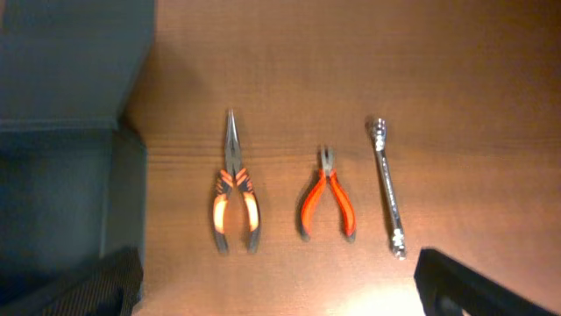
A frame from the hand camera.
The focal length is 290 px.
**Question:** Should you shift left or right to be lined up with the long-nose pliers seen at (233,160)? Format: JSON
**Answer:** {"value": "left"}

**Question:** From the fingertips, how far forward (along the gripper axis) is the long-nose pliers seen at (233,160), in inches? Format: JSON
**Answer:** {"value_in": 9}

